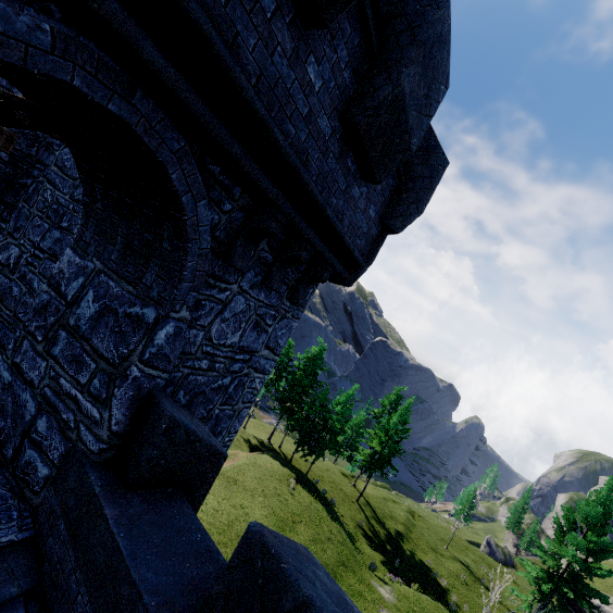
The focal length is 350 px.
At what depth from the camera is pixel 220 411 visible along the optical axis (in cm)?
586

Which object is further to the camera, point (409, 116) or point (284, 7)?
point (409, 116)

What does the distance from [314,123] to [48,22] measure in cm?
240

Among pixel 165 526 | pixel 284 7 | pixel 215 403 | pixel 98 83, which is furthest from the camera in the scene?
pixel 215 403

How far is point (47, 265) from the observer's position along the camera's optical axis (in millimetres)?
7488

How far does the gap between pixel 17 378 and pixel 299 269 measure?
4199 millimetres

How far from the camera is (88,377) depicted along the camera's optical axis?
4071 millimetres

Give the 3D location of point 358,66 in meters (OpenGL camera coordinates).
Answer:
(0.59, 2.76, -3.98)

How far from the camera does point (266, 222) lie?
411cm

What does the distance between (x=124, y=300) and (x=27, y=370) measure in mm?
1725

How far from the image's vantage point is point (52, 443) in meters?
4.05

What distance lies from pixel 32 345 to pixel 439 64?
255 inches

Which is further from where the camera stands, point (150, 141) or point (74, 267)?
point (74, 267)

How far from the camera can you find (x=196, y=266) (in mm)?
3855

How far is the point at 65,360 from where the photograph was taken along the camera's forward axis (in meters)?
4.28

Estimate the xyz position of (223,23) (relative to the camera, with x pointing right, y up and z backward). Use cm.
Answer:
(-60, 203, -247)

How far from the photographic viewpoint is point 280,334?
6.44 meters

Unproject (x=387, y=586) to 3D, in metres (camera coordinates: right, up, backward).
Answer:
(5.72, -19.73, -24.75)

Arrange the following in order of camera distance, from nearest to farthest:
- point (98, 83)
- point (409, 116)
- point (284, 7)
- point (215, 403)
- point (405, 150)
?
point (98, 83) → point (284, 7) → point (409, 116) → point (405, 150) → point (215, 403)

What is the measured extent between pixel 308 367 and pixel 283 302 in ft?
121

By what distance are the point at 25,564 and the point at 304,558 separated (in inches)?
112

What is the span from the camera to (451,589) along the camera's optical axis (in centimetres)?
3271
